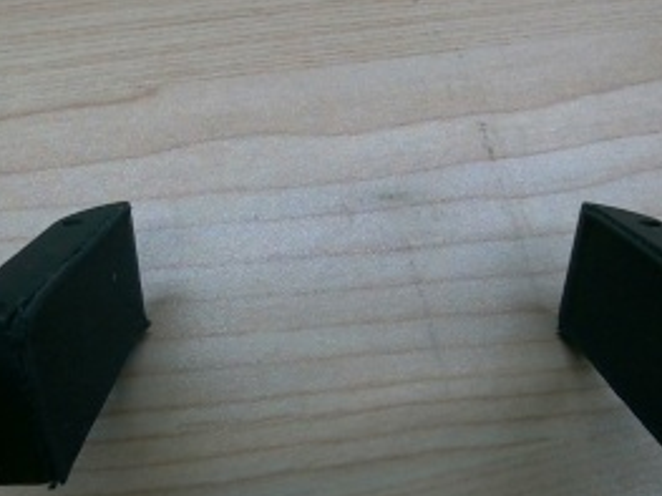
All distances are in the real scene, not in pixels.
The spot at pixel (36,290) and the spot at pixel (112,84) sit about 7.6 cm from each other.
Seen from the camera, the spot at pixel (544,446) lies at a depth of 9.5 cm.
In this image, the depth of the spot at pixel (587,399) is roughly 9.8 cm.
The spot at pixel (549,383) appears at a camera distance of 9.9 cm.
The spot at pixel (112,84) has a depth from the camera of 12.4 cm.
